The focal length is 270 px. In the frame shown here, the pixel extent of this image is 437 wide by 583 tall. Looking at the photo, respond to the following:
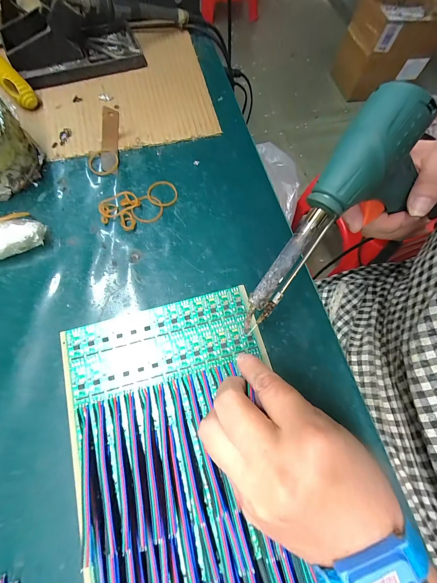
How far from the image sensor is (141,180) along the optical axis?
0.961 feet

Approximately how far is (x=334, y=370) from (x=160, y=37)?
1.541ft

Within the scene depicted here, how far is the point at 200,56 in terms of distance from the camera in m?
0.361

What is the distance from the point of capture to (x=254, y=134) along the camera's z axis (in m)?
1.307

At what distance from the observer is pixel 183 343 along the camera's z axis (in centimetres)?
23.4

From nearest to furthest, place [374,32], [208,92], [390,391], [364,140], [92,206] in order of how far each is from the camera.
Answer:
[364,140] → [390,391] → [92,206] → [208,92] → [374,32]

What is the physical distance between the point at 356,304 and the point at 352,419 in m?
0.135

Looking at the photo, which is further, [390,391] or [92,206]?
[92,206]

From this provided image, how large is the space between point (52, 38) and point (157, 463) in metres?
0.435

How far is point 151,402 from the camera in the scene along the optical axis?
0.218m

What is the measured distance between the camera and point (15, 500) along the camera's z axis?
19.4 centimetres

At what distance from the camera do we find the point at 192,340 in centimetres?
23.5

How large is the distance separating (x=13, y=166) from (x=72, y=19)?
0.594ft

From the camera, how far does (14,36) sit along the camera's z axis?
12.18 inches

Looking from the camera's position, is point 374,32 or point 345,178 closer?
point 345,178

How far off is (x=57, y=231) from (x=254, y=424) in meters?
0.252

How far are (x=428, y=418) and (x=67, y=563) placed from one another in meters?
0.267

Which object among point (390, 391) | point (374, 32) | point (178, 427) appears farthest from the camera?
point (374, 32)

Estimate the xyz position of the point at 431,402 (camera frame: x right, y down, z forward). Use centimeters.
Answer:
(15.0, 7.8, 19.1)

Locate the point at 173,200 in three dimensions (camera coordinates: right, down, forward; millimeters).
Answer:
(-48, -96, 284)

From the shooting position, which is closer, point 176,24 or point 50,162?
point 50,162

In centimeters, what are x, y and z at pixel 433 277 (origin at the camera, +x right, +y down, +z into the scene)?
(16.5, -1.1, 20.8)

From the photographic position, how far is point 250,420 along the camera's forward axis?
14.9 centimetres
